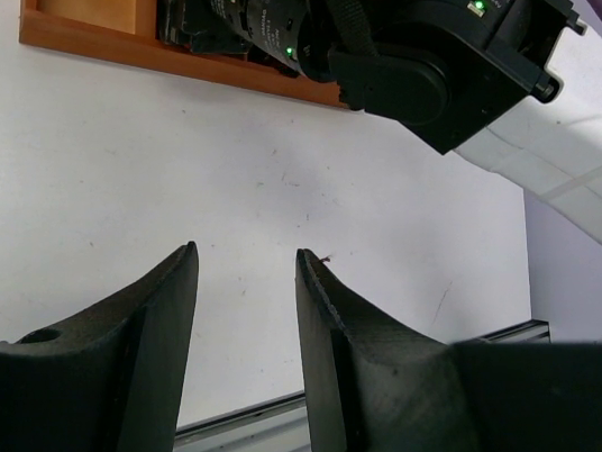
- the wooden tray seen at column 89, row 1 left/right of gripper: Left.
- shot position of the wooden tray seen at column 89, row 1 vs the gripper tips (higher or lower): Higher.
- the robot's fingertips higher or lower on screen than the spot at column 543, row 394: Higher.
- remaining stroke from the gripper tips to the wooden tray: 27.4 cm.
